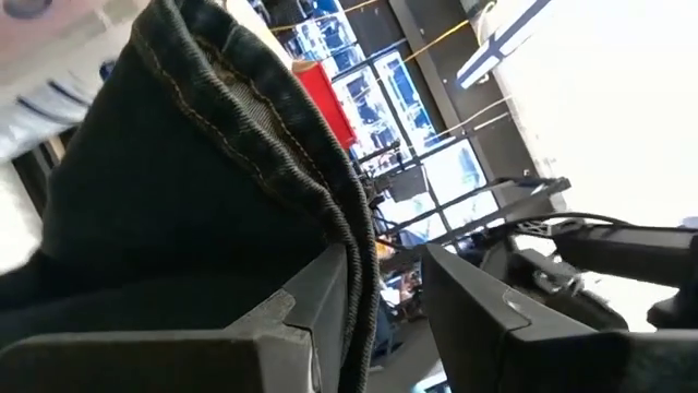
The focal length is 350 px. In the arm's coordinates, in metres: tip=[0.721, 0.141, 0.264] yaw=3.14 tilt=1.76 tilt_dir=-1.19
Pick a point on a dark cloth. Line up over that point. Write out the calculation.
Dark cloth: pixel (204, 186)
Where the gripper would land: (371, 268)
Error right in the image ~ -0.050 m
Error up in the image ~ 0.011 m
Image right, in the arm's axes = (cos(yaw), sin(yaw)) = (cos(3.14), sin(3.14)) = (-1.000, 0.002)
Image up, in the arm's axes = (-sin(yaw), cos(yaw)) = (-0.002, -1.000)
Move = error right * image right + error up * image up = -0.050 * (-1.000, 0.002) + 0.011 * (-0.002, -1.000) = (0.050, -0.011) m
Target = tip + move = (0.721, 0.141) + (0.050, -0.011) = (0.771, 0.130) m
Distance to move = sqrt(0.050**2 + (-0.011)**2) = 0.051 m
Lined up already (within 0.02 m)? 0.051 >= 0.02, so no
